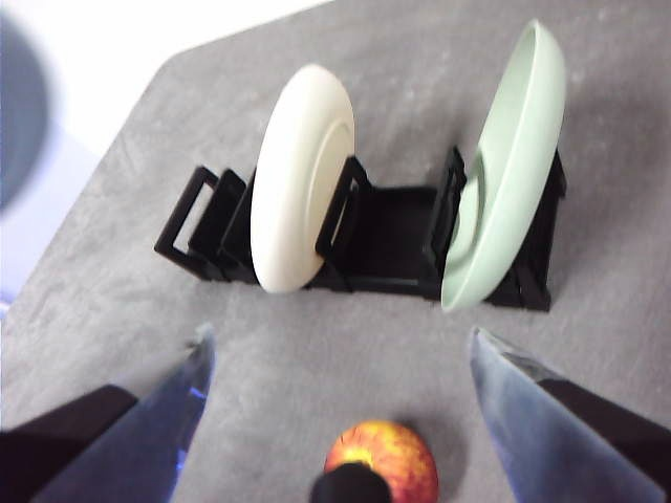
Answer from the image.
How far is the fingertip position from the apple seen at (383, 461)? 199 mm
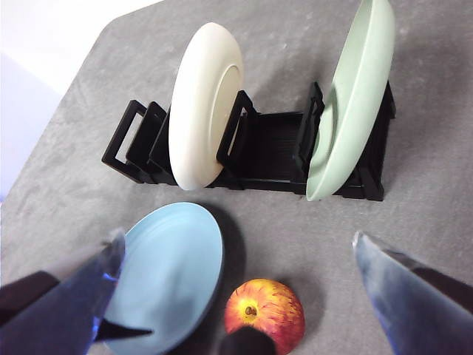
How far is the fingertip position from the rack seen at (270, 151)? 330 mm
